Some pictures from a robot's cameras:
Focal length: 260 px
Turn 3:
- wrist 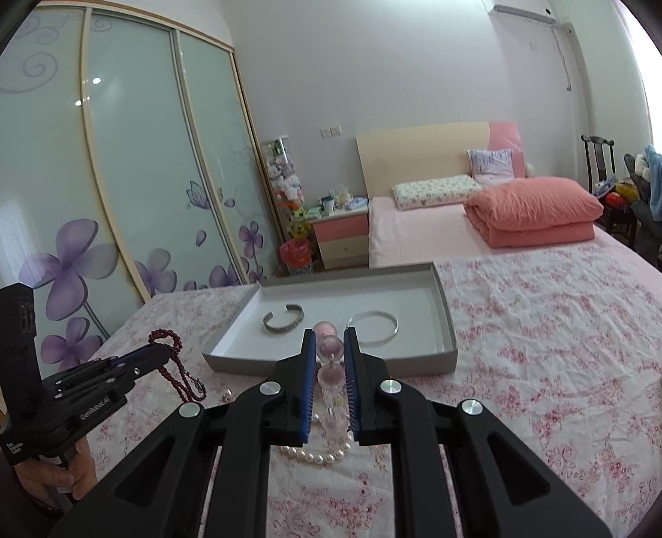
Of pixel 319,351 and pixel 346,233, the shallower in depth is pixel 319,351.
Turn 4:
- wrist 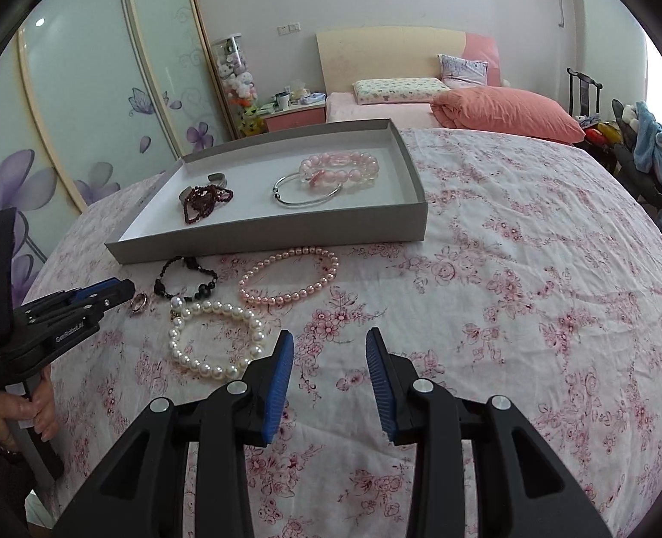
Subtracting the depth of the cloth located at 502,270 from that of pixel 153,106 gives 0.89m.
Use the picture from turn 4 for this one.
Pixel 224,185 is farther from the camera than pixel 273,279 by 0.11m.
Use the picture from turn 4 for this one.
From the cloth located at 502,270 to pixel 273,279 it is 0.16m.
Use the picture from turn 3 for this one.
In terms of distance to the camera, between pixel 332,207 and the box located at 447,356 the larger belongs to pixel 332,207.
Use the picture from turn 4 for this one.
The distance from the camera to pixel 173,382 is 0.14m.
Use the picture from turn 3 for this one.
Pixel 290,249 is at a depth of 2.16m.
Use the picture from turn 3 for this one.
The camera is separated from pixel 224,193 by 1.68m.
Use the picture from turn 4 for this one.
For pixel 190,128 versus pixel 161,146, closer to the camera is pixel 161,146.
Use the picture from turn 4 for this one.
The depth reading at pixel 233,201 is 0.27m.
